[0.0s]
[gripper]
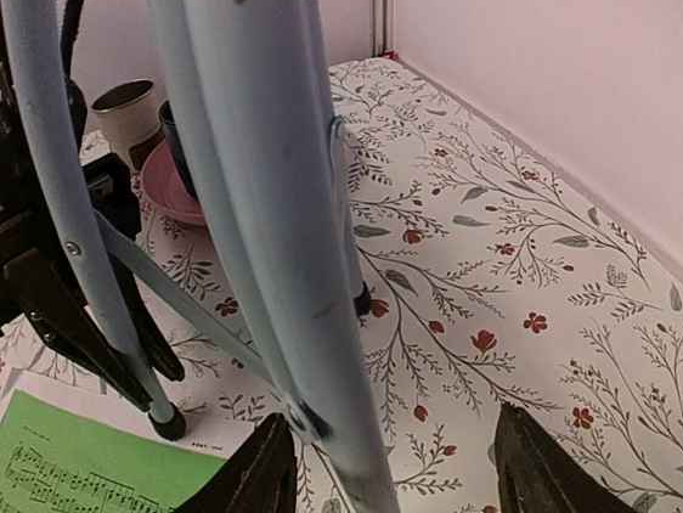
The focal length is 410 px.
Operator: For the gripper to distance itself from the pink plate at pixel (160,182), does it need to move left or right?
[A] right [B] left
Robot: [A] right
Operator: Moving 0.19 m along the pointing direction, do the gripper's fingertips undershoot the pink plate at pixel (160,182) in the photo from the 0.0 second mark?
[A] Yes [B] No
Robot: [A] Yes
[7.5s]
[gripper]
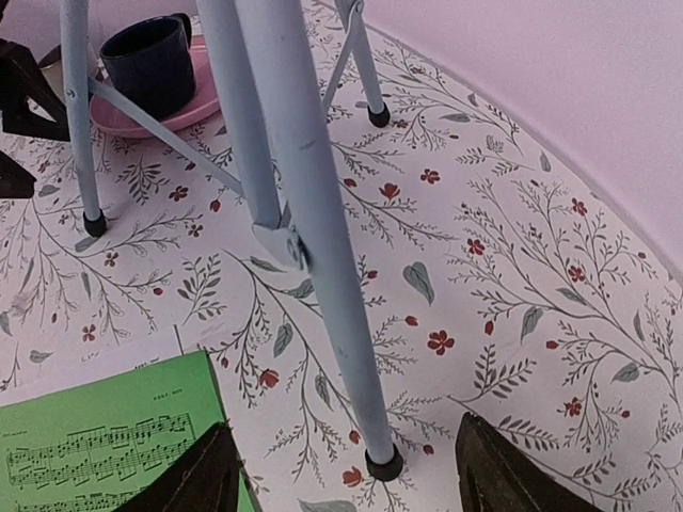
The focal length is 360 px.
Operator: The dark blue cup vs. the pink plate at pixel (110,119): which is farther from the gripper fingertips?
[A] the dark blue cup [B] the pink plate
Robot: [B] the pink plate
